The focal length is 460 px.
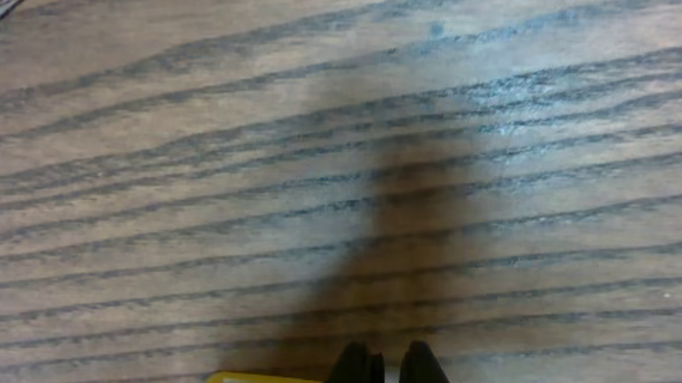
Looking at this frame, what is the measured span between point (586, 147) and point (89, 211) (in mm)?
119

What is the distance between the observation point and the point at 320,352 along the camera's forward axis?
109 millimetres

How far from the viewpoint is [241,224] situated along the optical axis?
111 mm

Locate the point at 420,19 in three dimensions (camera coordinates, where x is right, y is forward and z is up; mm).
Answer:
(18, 102, 38)

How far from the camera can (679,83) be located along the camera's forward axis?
93 mm

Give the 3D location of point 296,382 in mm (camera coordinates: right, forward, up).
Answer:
(-10, 108, -46)

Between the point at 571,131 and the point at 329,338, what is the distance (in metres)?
0.073

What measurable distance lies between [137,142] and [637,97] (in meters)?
0.115

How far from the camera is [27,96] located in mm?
118

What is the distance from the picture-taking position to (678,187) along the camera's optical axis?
0.308ft

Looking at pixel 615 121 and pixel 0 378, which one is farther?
pixel 0 378

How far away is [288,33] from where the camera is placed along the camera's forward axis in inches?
4.20

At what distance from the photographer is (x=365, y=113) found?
105mm

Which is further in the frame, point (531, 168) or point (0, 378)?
point (0, 378)

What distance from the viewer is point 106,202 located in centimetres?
11.6

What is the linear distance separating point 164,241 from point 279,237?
0.029 meters

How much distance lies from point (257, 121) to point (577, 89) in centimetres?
7.2

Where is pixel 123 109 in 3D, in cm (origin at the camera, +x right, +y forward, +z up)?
(-5.2, 11.4, 2.0)

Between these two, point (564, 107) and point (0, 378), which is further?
point (0, 378)

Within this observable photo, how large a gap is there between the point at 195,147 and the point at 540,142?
0.261 feet

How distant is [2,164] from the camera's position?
0.120 m
